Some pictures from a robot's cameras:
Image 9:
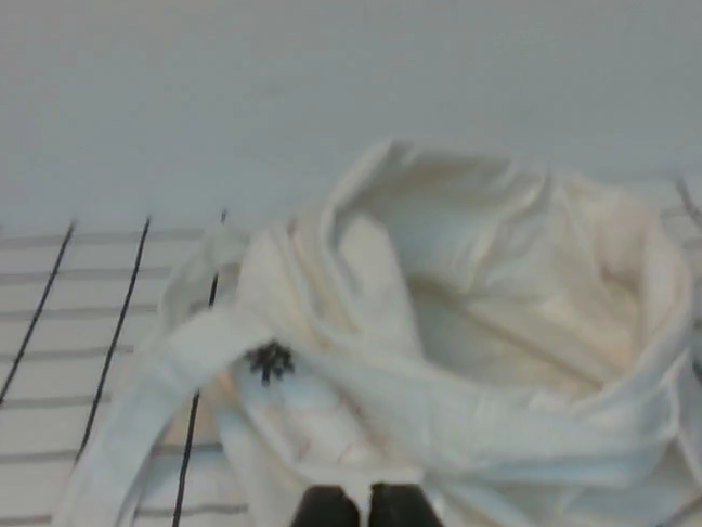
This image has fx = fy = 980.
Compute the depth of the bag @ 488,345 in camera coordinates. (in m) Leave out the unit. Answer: 0.497
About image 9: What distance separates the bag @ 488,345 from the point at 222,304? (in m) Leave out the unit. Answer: 0.150
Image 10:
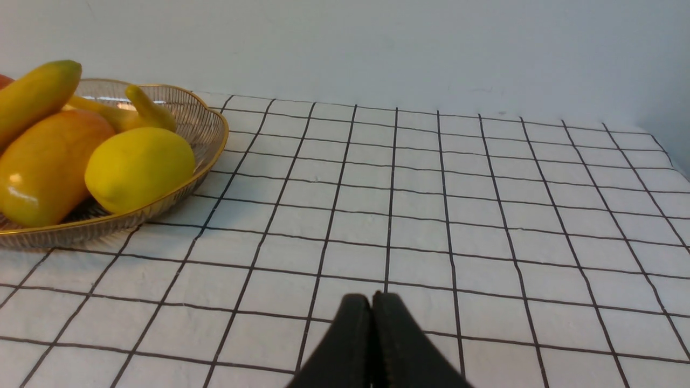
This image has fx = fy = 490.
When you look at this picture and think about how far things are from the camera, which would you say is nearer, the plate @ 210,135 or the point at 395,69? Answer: plate @ 210,135
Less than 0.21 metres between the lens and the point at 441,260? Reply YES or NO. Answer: NO
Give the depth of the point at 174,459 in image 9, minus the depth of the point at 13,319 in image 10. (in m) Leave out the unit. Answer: 0.145
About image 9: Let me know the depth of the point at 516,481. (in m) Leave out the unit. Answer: 0.374
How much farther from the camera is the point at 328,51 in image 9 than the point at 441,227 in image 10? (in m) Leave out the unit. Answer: 0.178
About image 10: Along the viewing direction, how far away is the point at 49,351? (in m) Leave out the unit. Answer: 0.283
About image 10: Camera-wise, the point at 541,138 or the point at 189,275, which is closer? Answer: point at 189,275
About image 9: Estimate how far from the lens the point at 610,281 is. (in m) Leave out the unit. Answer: 0.490
